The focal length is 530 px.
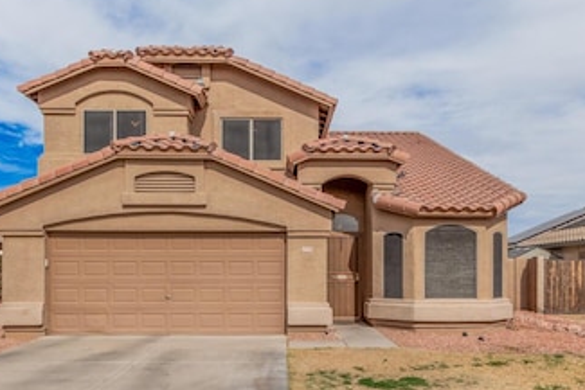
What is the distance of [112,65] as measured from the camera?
17084 mm

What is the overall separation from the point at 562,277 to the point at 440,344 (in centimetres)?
1001

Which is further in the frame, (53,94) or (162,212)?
(53,94)

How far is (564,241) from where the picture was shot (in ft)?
86.0

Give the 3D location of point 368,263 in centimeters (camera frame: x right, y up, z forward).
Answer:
(223, -205, 1559)

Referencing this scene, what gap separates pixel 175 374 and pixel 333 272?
26.4 feet

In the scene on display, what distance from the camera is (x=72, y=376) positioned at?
335 inches

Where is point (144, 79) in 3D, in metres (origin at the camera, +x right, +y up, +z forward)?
(-4.60, 3.49, 17.20)

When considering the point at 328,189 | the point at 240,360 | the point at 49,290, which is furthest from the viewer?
the point at 328,189

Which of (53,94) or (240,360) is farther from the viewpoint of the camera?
(53,94)

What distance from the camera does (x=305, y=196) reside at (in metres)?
13.5

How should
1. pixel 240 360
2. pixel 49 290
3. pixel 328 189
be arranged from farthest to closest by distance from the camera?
pixel 328 189 → pixel 49 290 → pixel 240 360

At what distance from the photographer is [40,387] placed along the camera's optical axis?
7.79 metres

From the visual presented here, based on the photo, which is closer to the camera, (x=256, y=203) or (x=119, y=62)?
(x=256, y=203)

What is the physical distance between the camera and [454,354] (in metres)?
10.8

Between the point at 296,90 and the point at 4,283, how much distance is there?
10.5 m

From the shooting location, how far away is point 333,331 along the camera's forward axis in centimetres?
1373

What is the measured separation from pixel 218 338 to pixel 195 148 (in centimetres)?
474

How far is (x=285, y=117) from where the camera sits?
1833 centimetres

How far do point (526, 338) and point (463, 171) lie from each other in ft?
21.1

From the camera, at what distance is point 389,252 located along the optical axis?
14.7 meters

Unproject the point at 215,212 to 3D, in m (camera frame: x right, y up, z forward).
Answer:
(-1.95, -0.49, 13.42)

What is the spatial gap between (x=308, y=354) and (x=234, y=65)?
11074 millimetres
